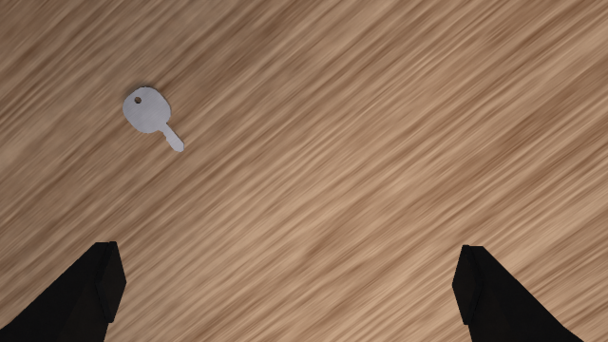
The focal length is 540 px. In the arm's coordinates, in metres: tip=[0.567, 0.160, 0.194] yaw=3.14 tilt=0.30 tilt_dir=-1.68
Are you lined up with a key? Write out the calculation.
Key: at (151, 114)
Going straight down, the gripper lands at: (282, 116)
Offset right in the picture ≈ -0.075 m
Offset up in the picture ≈ 0.001 m
Picture right, in the arm's axes = (cos(yaw), sin(yaw)) = (cos(3.14), sin(3.14)) = (-1.000, 0.002)
Picture up, in the arm's axes = (-sin(yaw), cos(yaw)) = (-0.002, -1.000)
Move = offset right × picture right + offset up × picture up = -0.075 × (-1.000, 0.002) + 0.001 × (-0.002, -1.000) = (0.075, -0.001) m
New position = tip + move = (0.567, 0.160) + (0.075, -0.001) = (0.642, 0.159) m
Distance to move = √(0.075² + (-0.001)²) = 0.075 m
Lined up (within 0.02 m)? 0.075 ≥ 0.02, so no
